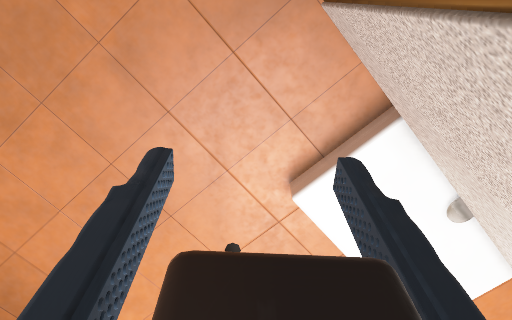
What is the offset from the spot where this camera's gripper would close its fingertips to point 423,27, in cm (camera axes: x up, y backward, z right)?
(18.1, -31.5, 22.4)

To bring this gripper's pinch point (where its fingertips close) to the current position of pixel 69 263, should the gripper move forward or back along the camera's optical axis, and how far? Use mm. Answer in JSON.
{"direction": "back", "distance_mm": 78}

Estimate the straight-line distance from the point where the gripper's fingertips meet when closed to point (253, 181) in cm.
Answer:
133.1

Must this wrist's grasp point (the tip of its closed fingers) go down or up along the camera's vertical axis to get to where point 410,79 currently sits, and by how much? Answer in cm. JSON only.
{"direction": "up", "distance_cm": 17.2}

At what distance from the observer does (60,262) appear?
9.1 centimetres

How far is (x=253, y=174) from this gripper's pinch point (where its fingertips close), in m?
1.316

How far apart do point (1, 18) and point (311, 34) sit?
3.460ft

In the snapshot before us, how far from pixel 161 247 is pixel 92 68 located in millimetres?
806

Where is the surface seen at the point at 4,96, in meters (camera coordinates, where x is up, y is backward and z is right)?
(0.233, -1.334, -0.925)

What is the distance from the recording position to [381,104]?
137.2 centimetres

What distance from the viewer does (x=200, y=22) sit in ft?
4.075

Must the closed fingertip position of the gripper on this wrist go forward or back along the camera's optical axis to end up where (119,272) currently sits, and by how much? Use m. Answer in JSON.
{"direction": "back", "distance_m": 0.073}

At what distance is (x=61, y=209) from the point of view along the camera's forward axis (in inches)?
60.43

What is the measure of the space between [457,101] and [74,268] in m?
0.623

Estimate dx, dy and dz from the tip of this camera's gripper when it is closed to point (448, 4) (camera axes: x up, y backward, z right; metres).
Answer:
(0.180, -0.241, 0.218)

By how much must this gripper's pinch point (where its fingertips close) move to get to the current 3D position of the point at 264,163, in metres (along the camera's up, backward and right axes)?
(-0.010, -1.295, 0.035)

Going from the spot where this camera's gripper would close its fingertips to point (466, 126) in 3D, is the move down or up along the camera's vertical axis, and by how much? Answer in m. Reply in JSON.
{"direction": "up", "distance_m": 0.063}

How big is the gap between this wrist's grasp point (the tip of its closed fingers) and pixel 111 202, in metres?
0.069

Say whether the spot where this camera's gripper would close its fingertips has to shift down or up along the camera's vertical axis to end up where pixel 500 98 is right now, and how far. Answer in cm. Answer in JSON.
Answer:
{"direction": "up", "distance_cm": 7.6}

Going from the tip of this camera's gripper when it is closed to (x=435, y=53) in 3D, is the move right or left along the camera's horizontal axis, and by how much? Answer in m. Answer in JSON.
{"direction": "right", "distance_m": 0.254}
